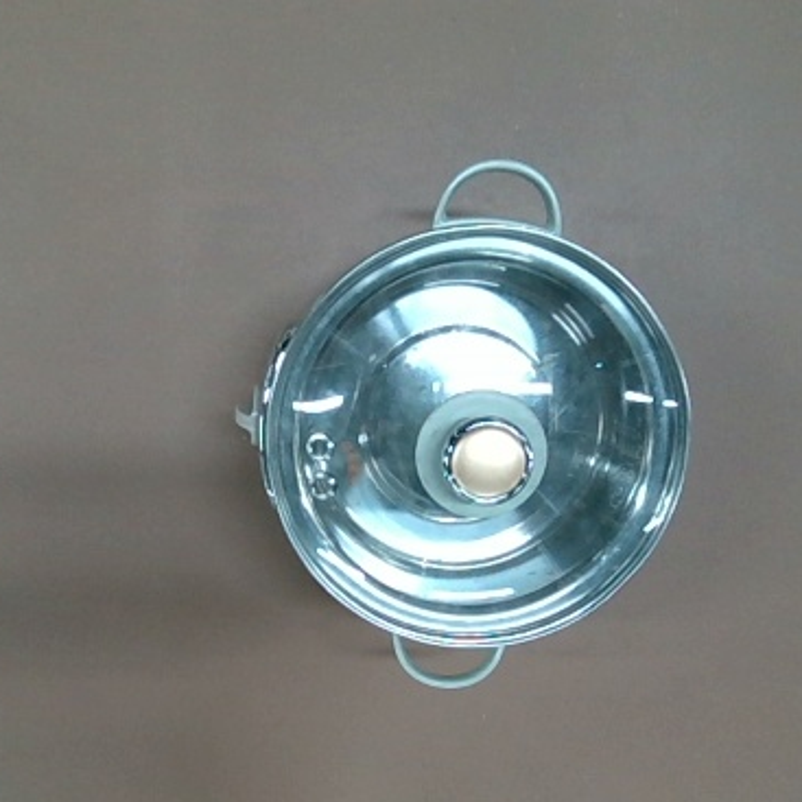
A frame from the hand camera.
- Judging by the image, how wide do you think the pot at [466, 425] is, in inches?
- 9.6 inches.
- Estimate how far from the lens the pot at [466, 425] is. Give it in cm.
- 43.7 centimetres.
